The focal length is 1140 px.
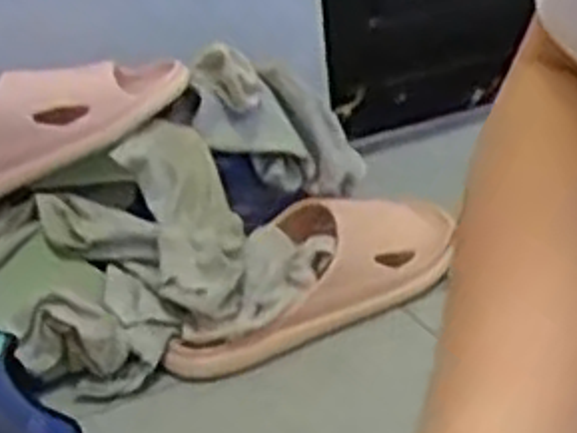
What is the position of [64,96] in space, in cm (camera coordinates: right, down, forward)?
(-15.8, -8.4, 84.2)

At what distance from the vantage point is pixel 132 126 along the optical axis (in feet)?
2.799

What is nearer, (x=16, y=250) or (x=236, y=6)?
(x=16, y=250)

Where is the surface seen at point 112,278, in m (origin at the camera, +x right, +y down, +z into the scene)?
(-0.123, 0.045, 0.818)

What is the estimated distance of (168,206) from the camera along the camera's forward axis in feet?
2.709

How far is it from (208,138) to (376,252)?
0.491 ft

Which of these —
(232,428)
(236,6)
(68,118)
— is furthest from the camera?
(236,6)

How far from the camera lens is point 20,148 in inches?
32.71

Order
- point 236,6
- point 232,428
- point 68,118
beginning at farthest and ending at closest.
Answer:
point 236,6 > point 68,118 > point 232,428

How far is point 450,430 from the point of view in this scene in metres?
0.290

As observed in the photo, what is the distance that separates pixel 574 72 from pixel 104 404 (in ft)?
1.656

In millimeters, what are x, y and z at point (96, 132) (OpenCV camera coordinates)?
(-136, -59, 840)

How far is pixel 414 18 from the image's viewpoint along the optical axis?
121.6 centimetres

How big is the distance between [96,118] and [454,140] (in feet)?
1.303

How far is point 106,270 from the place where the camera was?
2.693 ft

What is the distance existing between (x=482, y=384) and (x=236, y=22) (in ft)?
2.521

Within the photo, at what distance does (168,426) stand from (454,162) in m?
0.454

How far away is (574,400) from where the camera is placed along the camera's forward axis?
302mm

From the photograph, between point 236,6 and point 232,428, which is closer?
point 232,428

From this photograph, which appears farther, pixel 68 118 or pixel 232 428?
pixel 68 118

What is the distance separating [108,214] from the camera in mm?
830

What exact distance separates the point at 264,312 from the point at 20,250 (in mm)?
182

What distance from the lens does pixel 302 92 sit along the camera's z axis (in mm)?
907
